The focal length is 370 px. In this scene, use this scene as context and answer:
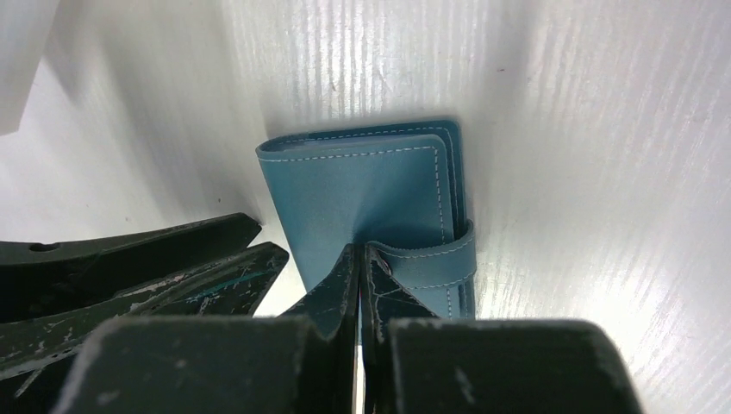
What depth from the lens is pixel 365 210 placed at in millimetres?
141

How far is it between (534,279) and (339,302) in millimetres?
105

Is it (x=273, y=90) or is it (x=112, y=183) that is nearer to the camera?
(x=273, y=90)

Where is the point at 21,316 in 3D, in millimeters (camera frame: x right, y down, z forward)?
(-125, 39, 135)

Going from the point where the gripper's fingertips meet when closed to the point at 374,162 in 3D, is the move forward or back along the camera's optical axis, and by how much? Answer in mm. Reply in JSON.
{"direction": "back", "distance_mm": 20}

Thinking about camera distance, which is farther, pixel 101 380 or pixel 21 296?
pixel 21 296

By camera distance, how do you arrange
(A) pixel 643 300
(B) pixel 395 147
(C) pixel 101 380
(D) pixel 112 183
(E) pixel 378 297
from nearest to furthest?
(C) pixel 101 380 < (E) pixel 378 297 < (B) pixel 395 147 < (A) pixel 643 300 < (D) pixel 112 183

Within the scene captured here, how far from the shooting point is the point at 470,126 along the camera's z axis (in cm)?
13.0

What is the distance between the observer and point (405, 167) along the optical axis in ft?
0.420

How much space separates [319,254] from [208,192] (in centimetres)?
6.8

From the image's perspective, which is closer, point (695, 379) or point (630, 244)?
point (630, 244)

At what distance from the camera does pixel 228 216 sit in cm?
17.3

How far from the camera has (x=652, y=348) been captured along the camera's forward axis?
16.0 cm

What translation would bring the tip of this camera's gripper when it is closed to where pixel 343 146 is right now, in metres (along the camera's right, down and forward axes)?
(-0.005, -0.039, -0.018)

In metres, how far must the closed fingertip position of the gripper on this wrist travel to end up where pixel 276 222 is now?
0.052

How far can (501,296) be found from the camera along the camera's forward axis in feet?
0.548

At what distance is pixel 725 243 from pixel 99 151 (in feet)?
0.881

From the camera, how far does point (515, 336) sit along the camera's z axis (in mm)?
33

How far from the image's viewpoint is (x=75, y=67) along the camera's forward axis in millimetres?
164

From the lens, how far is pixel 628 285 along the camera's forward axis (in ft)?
0.481

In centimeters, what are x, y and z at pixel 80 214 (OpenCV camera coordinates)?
(-16.9, 0.4, 22.1)

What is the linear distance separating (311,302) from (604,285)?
4.98 inches

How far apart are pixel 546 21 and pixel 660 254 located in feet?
0.311

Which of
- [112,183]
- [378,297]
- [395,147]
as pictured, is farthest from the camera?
[112,183]

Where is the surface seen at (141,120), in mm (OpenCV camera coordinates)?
(-101, -40, 169)

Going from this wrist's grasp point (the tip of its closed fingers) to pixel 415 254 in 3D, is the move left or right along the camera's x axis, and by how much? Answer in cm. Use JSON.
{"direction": "right", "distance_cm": 2.1}

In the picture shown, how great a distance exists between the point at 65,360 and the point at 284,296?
4.27 inches
